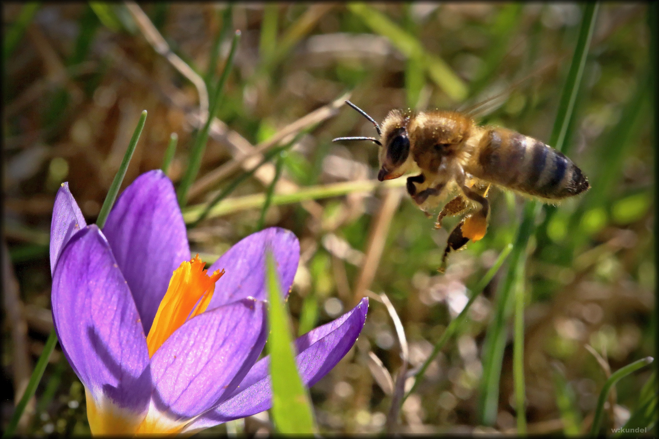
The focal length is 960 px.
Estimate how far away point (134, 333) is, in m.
0.043
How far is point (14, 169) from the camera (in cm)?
8.0
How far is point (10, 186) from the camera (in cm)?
7.9
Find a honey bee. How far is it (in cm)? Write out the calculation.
Position in the image: (468, 166)
Edges: (332, 140), (589, 187)
Size in the image = sqrt((589 - 332)**2 + (187 - 140)**2) = 261 px
Actual size ~ 1.6 cm
Depth = focal length * actual size / size in the image = 960 * 1.6 / 261 = 5.9 cm
